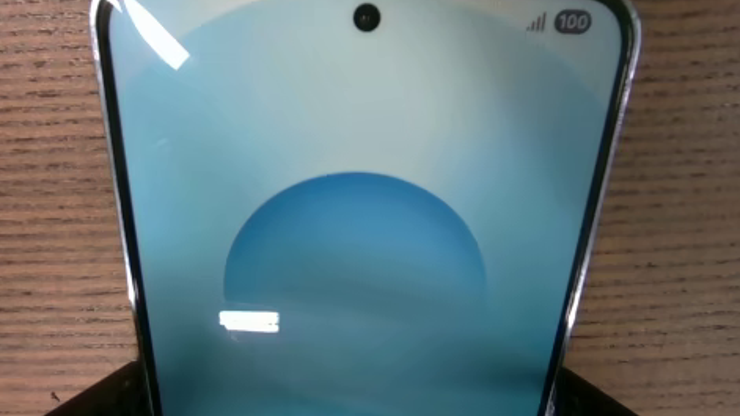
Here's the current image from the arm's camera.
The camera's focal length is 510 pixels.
Query: How distant is the spot at column 151, row 383 from the spot at column 457, row 101, in millimetres?
Result: 67 mm
Query: What's the distance to the spot at column 457, row 101 from the camera position, in millimetres?
Result: 70 mm
Query: How far is the spot at column 605, row 330 to the spot at column 558, row 138, in millimetres?
Result: 43 mm
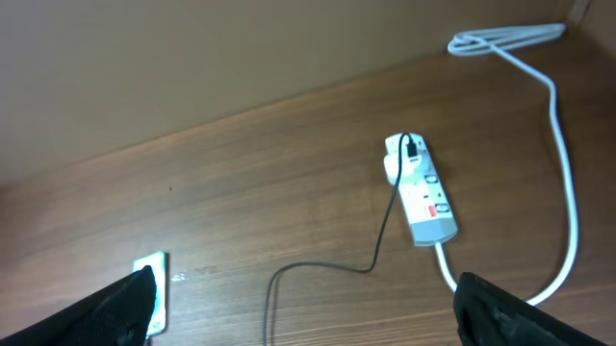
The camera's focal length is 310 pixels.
Query: How distant is the spot at column 443, row 224 from the spot at column 400, row 308, in millimetres?
Result: 137 mm
Query: What's the distance to the spot at column 472, row 143 from the camera position, in millimetres?
Result: 547 mm
Query: How far is the spot at column 472, row 143 to the spot at column 525, row 306, in millimetres?
Result: 540 mm
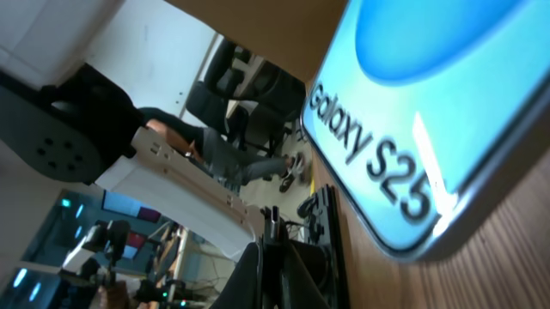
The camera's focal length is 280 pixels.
Query: How distant is the spot at column 284, row 140 from the spot at column 227, row 209, in millimetres?
Result: 2100 mm
Query: What's the distance to the spot at column 227, row 209 from the camera position, in millimetres?
Result: 324 mm
Query: How far is the spot at column 64, row 87 to the spot at column 125, row 24, in millimetres?
Result: 3181 mm
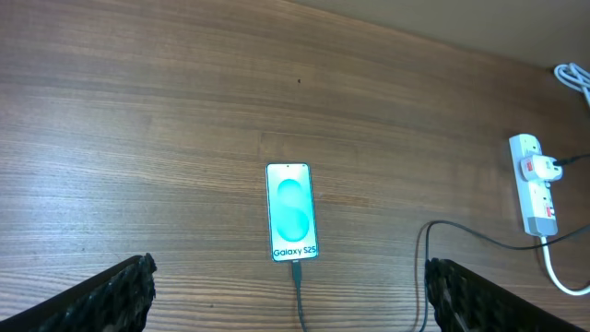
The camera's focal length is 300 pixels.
Query: How distant is the spot at column 40, row 202 from the spot at column 327, row 19, in millimetres?
Result: 551 mm
Query: What's the distance to the spot at column 213, row 21 from the camera position, in millimetres?
Result: 513 mm
Query: How far is the spot at column 548, row 306 to the spot at column 213, row 21, in millimetres?
Result: 785 mm
